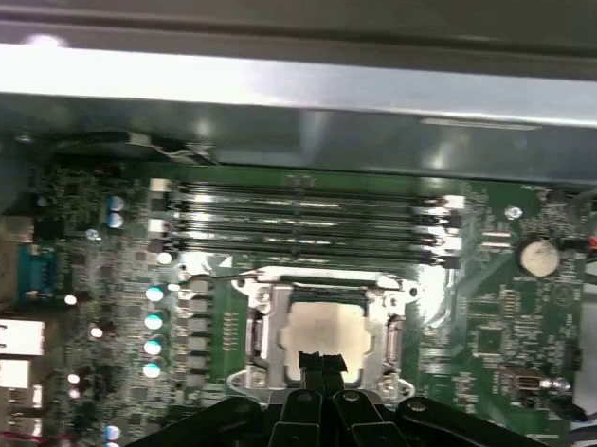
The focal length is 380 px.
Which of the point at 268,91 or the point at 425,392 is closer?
the point at 268,91

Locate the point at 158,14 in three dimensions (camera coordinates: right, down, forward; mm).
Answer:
(-20, -30, 53)

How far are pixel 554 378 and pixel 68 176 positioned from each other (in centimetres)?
29.5

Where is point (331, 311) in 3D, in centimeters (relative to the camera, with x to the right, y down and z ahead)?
(1.7, 4.7, 19.9)

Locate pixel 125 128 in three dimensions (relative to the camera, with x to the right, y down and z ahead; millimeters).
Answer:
(-69, -38, 148)

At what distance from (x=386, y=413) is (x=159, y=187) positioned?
0.472 ft

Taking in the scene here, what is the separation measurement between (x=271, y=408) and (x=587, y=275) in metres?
0.21

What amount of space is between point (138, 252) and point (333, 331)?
115 mm

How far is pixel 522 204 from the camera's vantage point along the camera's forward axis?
206 millimetres

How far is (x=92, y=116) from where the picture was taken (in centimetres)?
12.7

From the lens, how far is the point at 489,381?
0.21m

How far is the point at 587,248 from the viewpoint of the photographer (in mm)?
193

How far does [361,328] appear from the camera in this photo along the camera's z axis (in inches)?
7.88

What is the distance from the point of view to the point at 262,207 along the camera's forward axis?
0.672ft

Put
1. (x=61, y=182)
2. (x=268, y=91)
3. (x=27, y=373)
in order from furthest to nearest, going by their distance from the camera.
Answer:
1. (x=61, y=182)
2. (x=27, y=373)
3. (x=268, y=91)

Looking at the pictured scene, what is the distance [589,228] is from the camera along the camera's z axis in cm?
20.6

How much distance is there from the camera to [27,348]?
0.18 meters

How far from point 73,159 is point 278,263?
12.6cm

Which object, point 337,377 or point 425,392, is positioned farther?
point 425,392

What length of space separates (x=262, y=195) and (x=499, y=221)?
0.13 metres

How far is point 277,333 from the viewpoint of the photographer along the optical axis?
202 mm

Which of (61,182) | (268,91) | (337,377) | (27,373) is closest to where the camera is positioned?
(268,91)

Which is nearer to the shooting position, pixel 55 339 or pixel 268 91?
pixel 268 91
